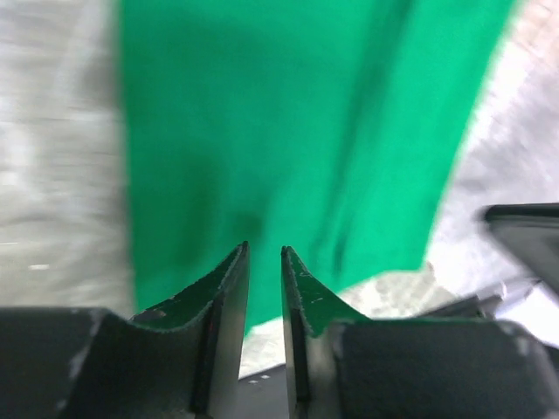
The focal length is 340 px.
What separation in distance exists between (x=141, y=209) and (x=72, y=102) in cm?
4.9

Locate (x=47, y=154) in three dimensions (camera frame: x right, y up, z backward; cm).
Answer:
(-7.9, 2.0, -11.7)

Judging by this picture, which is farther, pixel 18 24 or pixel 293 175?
pixel 293 175

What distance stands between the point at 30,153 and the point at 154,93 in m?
0.046

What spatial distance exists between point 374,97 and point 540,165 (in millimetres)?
301

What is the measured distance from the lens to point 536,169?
37.2cm

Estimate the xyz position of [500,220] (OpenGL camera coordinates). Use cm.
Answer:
(14.6, -0.6, -22.1)

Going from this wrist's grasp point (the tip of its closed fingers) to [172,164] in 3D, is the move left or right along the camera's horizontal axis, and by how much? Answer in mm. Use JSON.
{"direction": "left", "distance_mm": 38}

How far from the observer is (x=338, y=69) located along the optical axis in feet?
0.529

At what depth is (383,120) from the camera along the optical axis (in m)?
0.195

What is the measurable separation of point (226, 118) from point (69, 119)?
0.057 meters

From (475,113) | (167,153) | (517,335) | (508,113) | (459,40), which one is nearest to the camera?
(517,335)

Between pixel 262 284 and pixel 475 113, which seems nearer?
pixel 262 284

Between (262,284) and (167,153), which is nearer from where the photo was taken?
(167,153)

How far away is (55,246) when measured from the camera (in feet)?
0.436

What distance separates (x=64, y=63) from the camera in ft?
0.351

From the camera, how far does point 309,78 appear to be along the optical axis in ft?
0.509

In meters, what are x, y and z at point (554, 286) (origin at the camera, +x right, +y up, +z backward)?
(0.169, -0.046, -0.207)

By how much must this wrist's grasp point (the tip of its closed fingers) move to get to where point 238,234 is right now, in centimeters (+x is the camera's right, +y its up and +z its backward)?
(-1.5, 0.6, -3.2)

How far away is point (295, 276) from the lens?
4.14 inches

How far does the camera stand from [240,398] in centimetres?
25.9

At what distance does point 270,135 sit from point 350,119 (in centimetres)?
4.9

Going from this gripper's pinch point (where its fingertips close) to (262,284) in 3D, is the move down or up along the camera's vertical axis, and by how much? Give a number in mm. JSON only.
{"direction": "down", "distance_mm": 27}

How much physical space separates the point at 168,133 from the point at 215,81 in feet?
0.090

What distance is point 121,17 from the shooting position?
10.9 centimetres

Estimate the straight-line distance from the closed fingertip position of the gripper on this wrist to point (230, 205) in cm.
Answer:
3.3

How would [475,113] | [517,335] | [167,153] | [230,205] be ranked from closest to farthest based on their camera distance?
[517,335], [167,153], [230,205], [475,113]
